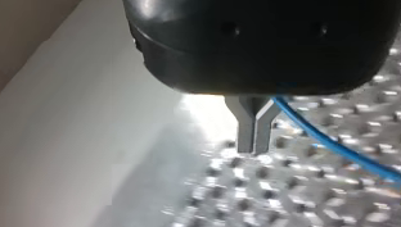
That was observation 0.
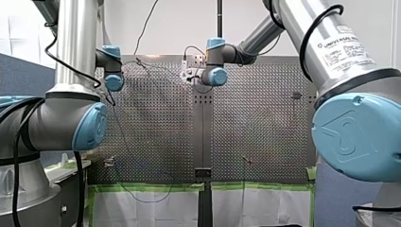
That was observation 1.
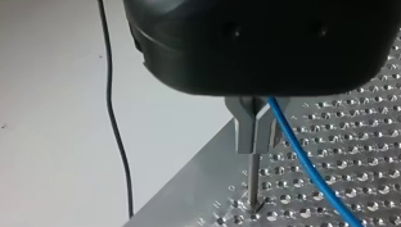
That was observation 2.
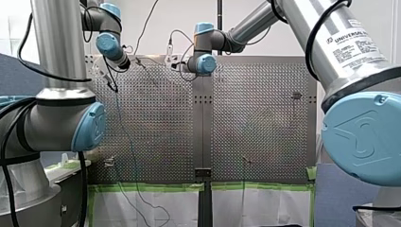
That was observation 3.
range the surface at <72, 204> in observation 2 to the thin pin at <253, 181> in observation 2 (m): 0.94
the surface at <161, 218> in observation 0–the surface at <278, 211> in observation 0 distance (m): 0.07
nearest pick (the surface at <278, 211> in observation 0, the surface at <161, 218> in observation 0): surface at <278, 211> in observation 0
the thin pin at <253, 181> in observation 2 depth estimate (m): 0.29
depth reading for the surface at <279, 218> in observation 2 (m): 0.32
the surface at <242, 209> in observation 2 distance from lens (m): 0.33
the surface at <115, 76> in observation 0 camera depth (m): 1.73
